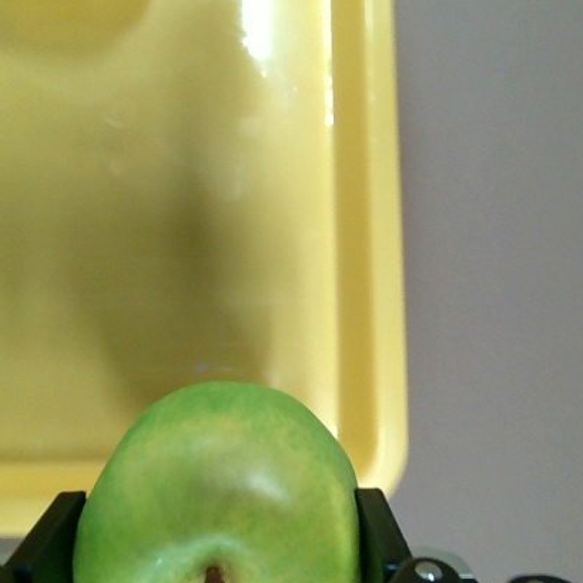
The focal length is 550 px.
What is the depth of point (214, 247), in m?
0.27
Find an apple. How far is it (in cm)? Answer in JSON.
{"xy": [217, 532], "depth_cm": 12.6}
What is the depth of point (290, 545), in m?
0.13
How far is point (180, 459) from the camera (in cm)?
13.2
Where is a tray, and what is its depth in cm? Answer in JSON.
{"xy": [93, 198], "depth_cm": 26.6}
